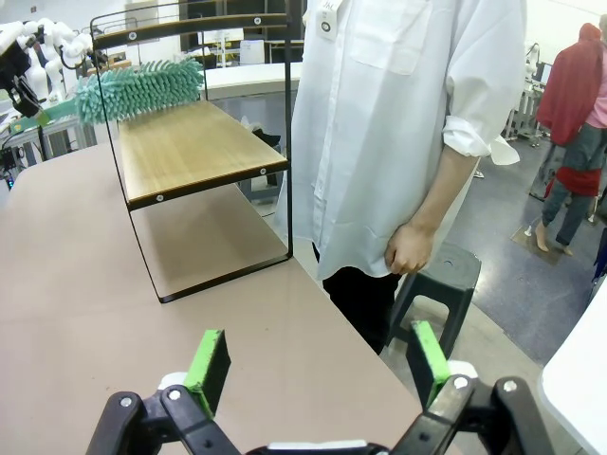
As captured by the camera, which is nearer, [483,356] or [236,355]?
[236,355]

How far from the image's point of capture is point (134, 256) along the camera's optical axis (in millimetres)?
523

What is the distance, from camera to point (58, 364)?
34.0 cm

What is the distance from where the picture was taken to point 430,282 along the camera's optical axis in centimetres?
120.7

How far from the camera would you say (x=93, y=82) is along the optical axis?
54.0 cm

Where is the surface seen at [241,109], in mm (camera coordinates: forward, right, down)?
(2857, -552, -1132)

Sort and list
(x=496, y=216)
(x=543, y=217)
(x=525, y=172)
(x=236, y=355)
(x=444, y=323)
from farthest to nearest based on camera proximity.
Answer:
(x=525, y=172), (x=496, y=216), (x=543, y=217), (x=444, y=323), (x=236, y=355)

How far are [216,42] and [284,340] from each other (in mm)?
5292

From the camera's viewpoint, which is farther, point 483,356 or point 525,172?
point 525,172

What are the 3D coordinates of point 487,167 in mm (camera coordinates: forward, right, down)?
(3057, 1847, -703)

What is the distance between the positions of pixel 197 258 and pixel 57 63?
2.391m

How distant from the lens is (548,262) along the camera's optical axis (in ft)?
6.044

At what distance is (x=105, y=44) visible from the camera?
0.240 meters

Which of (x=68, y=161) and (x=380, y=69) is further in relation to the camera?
(x=68, y=161)

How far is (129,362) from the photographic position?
1.186 ft

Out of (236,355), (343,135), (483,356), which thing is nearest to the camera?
(236,355)

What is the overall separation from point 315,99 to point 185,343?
0.519m

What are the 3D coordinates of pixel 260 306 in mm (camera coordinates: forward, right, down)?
(450, -58, 94)

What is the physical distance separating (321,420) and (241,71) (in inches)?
83.95

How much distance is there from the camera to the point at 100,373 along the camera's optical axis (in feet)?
1.126

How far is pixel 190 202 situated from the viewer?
66.5 cm

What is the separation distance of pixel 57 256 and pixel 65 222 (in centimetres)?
12.2

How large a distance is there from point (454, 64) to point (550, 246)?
2.190 metres
